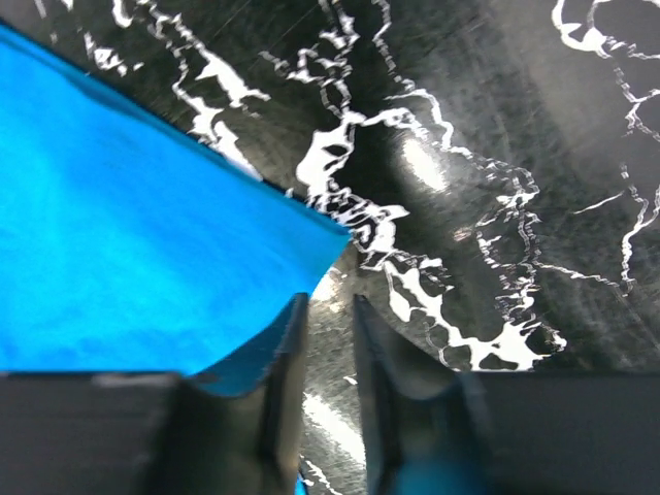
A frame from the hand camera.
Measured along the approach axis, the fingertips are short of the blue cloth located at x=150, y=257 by 0.019 m.
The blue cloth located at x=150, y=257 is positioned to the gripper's left.
